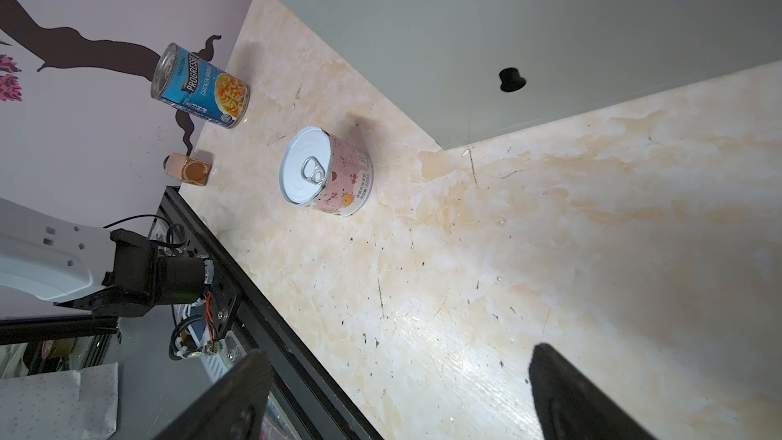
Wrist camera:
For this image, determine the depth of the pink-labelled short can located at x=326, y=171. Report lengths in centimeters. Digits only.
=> 26.0
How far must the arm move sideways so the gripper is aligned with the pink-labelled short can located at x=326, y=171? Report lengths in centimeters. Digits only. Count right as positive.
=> -6.2
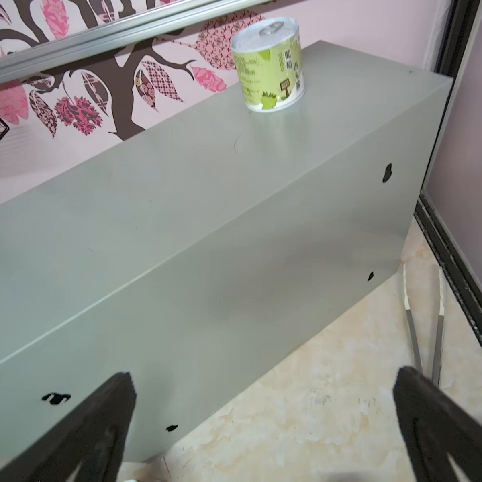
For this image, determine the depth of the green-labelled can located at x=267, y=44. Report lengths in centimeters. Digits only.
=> 26.5
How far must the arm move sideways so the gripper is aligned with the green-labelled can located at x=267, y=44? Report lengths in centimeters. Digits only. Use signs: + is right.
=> +0.8
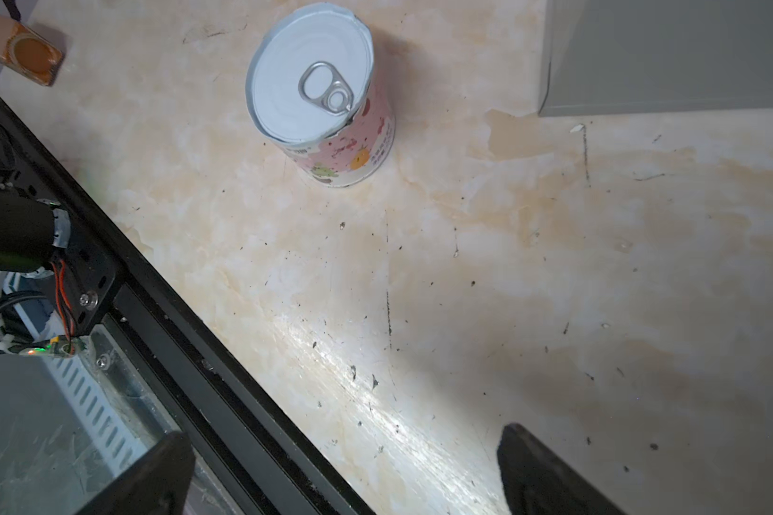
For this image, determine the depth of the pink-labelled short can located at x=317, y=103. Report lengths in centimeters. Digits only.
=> 16.3
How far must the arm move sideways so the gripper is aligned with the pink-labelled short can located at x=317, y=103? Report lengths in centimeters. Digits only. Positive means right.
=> -1.1
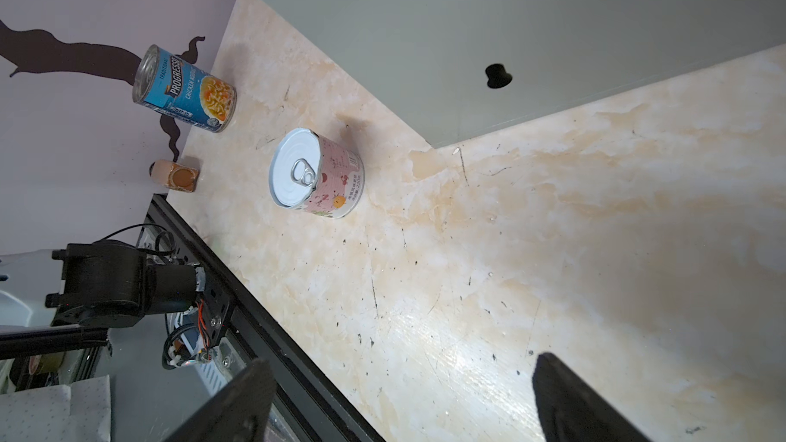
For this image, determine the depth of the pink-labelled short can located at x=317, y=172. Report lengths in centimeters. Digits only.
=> 25.6
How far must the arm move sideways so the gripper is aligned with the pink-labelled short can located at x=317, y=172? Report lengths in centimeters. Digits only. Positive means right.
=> -7.2
